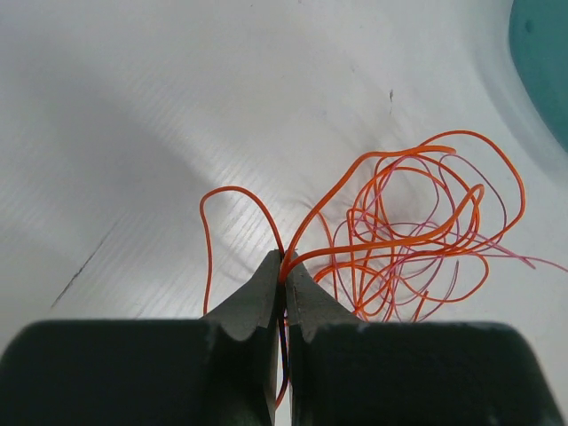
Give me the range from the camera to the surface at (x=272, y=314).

Somewhere near 8.2 cm.

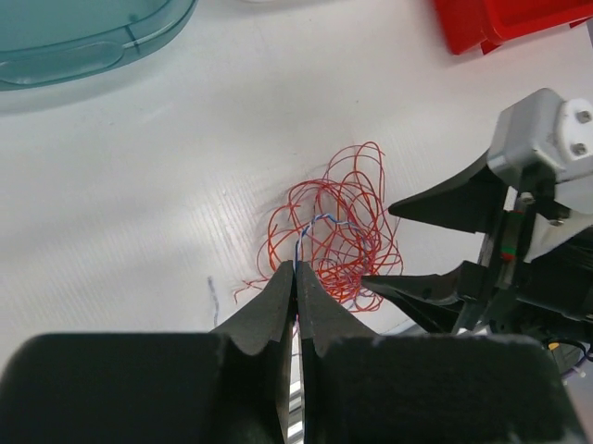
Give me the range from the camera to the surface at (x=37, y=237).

Somewhere near 31.7 cm.

